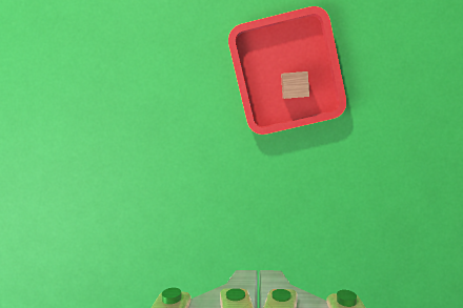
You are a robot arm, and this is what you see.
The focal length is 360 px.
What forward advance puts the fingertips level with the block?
27.8 centimetres
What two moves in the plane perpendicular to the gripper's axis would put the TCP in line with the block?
Right by 3.8 centimetres, up by 6.8 centimetres
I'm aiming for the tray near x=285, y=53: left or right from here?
Right
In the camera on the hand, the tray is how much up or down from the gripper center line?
Up by 10.4 centimetres
